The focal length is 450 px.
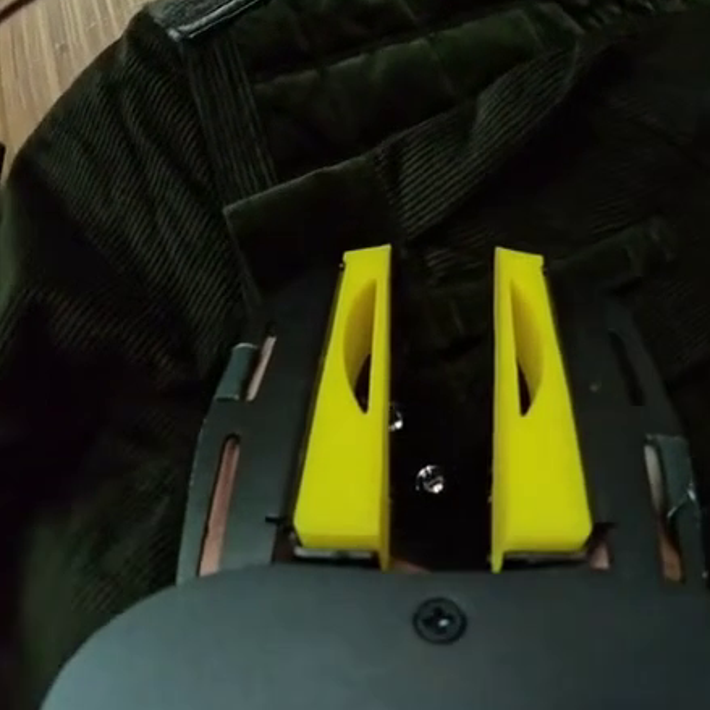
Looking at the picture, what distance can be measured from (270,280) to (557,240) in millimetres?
103

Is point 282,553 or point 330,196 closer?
point 282,553

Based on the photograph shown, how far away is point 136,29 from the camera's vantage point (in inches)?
5.48

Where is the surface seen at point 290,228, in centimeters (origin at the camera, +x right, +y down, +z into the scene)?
(-2.3, -4.2, 15.2)

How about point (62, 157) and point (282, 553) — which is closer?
point (282, 553)

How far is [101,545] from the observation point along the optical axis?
135mm

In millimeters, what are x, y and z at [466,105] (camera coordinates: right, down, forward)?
(39, -90, 145)

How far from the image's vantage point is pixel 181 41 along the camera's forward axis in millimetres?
140

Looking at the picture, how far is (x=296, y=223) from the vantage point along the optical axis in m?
0.15

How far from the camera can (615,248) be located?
0.15 meters

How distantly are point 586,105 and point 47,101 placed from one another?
0.770 feet

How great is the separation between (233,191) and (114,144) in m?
0.05

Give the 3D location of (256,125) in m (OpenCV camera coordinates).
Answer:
(-0.039, -0.082, 0.152)

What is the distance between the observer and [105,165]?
0.15 metres

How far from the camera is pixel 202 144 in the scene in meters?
0.15

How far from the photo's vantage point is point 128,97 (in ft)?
0.47

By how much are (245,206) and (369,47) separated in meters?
0.08

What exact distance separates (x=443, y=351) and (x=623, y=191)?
93 mm

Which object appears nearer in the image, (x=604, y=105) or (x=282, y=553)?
(x=282, y=553)

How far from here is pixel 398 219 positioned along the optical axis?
14.7cm

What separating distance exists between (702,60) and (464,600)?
234 millimetres
